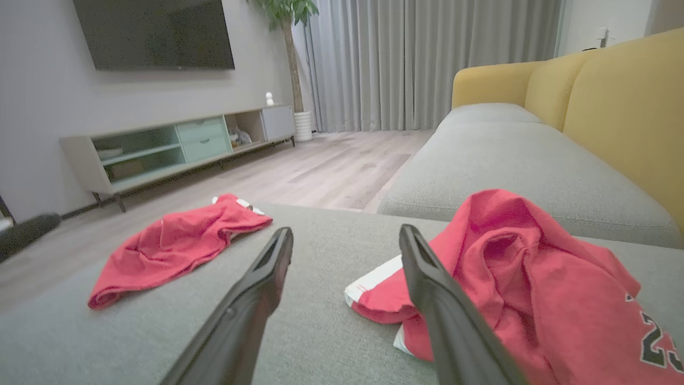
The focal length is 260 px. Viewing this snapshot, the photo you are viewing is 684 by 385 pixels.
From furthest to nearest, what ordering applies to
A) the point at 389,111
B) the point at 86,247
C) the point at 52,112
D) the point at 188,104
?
the point at 389,111 → the point at 188,104 → the point at 52,112 → the point at 86,247

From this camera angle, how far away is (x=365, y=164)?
2175mm

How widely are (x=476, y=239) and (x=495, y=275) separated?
4.2 centimetres

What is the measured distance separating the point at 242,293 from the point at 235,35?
333.9 cm

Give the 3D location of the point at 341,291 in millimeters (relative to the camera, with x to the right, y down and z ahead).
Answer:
(-1, 80, 274)

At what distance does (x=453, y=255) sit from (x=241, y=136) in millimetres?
2828

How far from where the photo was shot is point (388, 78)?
3.44 meters

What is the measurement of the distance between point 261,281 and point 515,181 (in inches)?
25.16

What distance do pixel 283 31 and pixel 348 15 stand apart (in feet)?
2.90

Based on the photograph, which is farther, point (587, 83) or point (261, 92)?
point (261, 92)

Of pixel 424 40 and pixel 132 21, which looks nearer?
pixel 132 21

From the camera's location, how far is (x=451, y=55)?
10.037 ft

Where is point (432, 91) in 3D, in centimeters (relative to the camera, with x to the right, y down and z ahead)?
(112.7, -155.1, 329.5)

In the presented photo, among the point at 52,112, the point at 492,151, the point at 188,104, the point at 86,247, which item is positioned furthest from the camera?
the point at 188,104

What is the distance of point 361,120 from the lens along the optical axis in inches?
149.43

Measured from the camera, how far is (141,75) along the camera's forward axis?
1947mm

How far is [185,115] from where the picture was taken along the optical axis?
7.533ft

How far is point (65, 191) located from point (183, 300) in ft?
6.94

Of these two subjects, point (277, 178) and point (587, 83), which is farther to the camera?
point (277, 178)

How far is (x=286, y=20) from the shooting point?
3021mm

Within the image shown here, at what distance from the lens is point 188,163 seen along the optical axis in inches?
79.82

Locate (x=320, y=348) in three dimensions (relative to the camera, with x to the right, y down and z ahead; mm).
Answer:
(-18, 111, 218)

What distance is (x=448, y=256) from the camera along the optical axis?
202 mm
